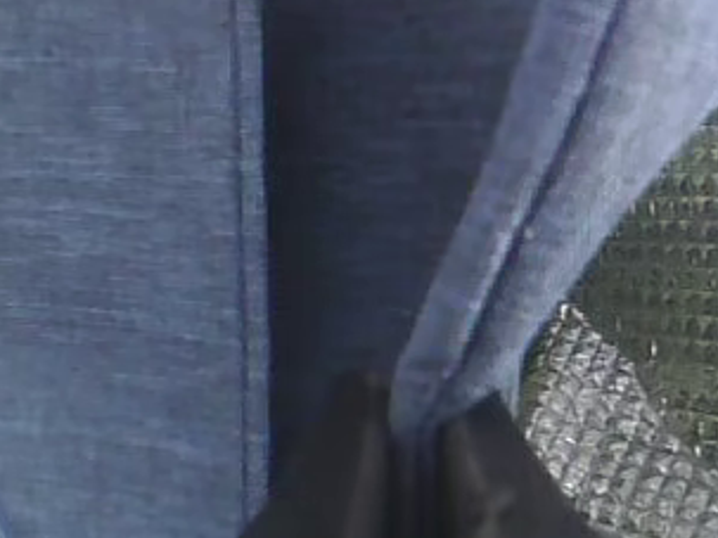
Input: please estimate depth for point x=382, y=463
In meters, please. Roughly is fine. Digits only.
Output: 0.10
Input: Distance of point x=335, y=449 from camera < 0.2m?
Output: yes
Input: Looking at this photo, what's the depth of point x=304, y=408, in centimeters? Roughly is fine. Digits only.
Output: 13
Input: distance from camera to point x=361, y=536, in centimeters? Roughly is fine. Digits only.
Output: 9
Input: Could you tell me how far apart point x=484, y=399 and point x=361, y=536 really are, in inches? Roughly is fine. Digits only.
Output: 1
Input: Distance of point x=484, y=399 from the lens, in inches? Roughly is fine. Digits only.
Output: 4
